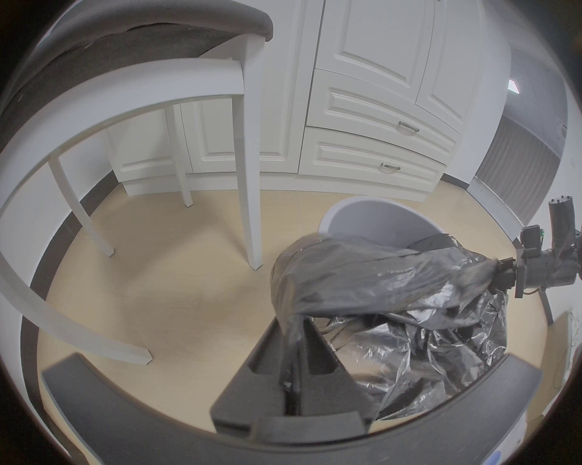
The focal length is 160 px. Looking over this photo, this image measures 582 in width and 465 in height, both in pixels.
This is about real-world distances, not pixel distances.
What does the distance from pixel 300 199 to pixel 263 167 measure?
0.19 metres

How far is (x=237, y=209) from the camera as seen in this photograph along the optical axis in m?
0.53

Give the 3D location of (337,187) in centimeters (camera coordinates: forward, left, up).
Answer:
(65.3, -20.3, 19.8)

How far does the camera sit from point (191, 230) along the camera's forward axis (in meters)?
0.44

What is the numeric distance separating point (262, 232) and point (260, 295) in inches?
7.57

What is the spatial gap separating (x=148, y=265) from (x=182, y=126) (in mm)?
443

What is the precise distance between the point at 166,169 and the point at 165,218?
19.9 centimetres

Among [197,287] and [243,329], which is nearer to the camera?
[243,329]

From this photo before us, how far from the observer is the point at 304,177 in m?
0.60

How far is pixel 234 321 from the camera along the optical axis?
0.941 feet

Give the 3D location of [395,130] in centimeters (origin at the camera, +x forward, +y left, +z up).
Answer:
(45.7, -39.3, 38.8)

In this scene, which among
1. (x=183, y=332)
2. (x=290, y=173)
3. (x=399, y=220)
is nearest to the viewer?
(x=399, y=220)

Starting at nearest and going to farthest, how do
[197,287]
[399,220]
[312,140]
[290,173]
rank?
[399,220] → [197,287] → [312,140] → [290,173]

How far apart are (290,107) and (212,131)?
25.8cm

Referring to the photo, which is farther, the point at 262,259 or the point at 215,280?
the point at 262,259

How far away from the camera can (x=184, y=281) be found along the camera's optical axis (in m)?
0.33

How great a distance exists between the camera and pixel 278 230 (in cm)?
47.9

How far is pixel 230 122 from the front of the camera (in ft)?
1.36

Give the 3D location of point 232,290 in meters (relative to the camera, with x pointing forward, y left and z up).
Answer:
(0.333, 0.131, -0.130)

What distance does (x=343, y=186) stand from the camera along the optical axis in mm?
651

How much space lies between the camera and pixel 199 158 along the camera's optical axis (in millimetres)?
480

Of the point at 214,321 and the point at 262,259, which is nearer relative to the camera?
the point at 214,321

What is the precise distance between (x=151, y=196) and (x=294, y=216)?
0.63 metres
